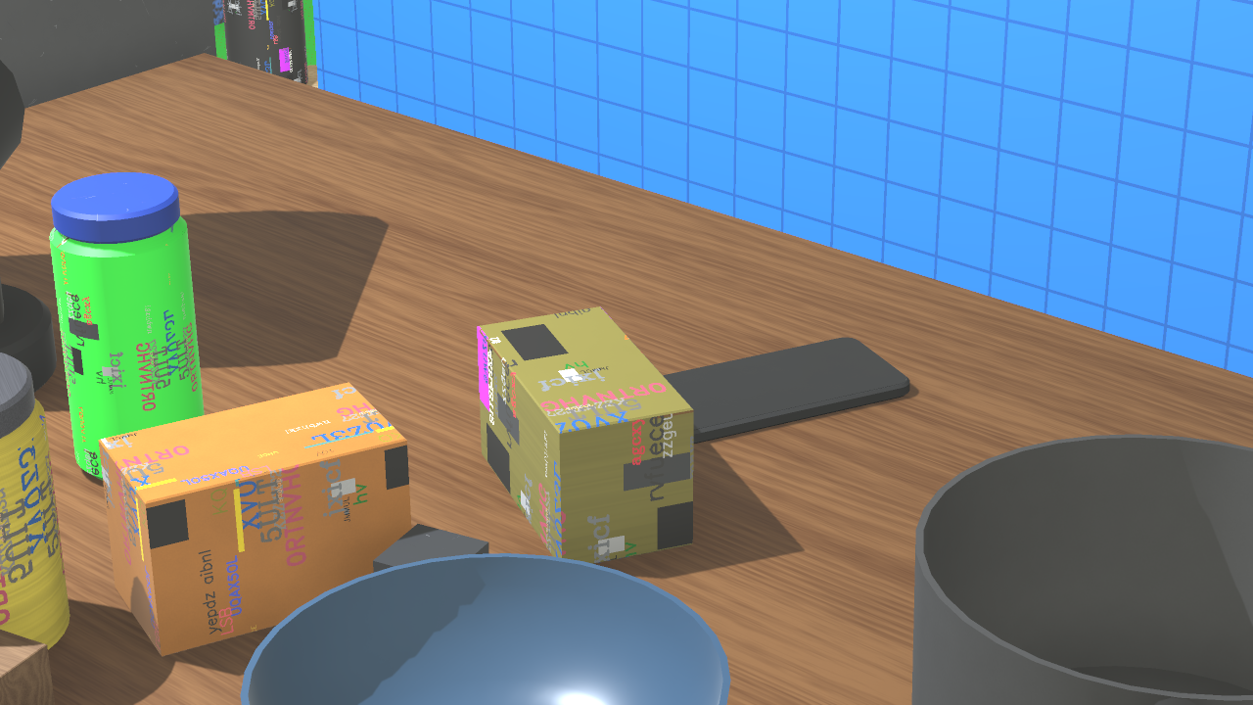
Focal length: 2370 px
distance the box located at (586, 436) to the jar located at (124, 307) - 240 millimetres.
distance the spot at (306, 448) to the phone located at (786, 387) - 316 millimetres.
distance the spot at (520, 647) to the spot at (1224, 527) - 303 millimetres.
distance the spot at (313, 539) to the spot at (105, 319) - 173 millimetres.
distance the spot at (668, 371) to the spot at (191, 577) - 357 millimetres.
